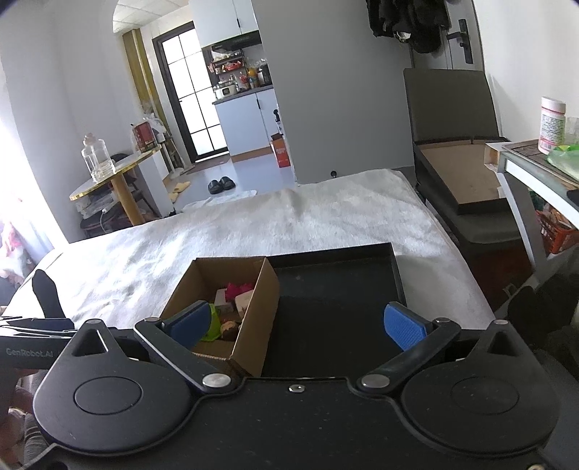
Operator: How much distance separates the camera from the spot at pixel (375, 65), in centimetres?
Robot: ~130.4 centimetres
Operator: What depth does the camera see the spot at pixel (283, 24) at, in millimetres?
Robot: ~1180 millimetres
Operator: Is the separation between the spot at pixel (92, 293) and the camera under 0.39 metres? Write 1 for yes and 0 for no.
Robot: 0
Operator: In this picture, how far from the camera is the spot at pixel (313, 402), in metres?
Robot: ~0.050 metres
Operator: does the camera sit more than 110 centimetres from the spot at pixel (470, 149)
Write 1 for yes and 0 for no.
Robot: 0
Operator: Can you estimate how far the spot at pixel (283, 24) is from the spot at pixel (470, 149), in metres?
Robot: ~1.214 metres
